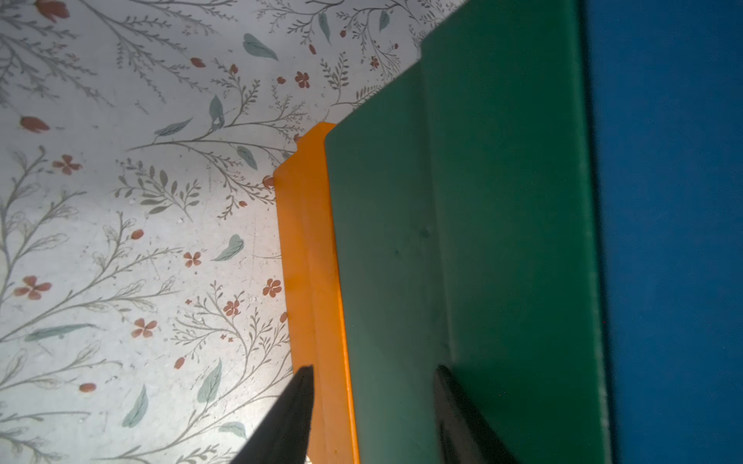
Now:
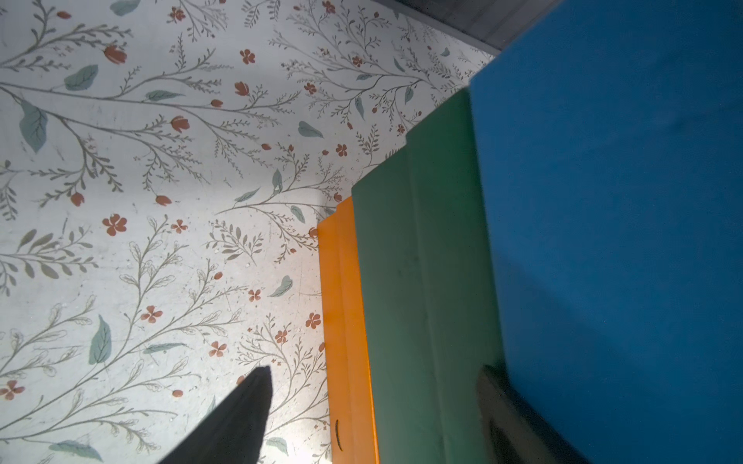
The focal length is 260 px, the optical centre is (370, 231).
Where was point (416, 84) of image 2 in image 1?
[393, 9]
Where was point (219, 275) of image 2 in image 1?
[139, 234]
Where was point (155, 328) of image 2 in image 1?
[42, 306]
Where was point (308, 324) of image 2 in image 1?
[266, 292]
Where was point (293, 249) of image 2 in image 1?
[242, 202]
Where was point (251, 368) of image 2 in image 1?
[195, 349]
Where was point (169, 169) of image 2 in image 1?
[39, 78]
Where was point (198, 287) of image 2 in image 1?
[108, 250]
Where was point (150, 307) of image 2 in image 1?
[29, 279]
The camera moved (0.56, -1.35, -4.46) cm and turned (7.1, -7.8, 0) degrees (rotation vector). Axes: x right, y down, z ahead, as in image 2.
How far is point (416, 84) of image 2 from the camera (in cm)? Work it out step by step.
In image 1: (393, 9)
Lens distortion: small, but non-square pixels can throw off triangulation
Depth ≈ 42.0 cm
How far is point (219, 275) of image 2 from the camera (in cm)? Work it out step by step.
In image 1: (139, 234)
Lens distortion: small
Without the rotation = (139, 234) rotated by (-7.1, 7.8, 0) degrees = (194, 265)
Parallax in x = 194 - 219 = -25 px
Pixels from centre = 194 - 370 = -176 px
Depth = (focal length * move right - pixels from centre * move ahead) / parallax = (260 * 0.56 - (-176) * (-4.46)) / (-25) = (145.6 - 784.96) / (-25) = -639.36 / (-25) = 25.6 cm
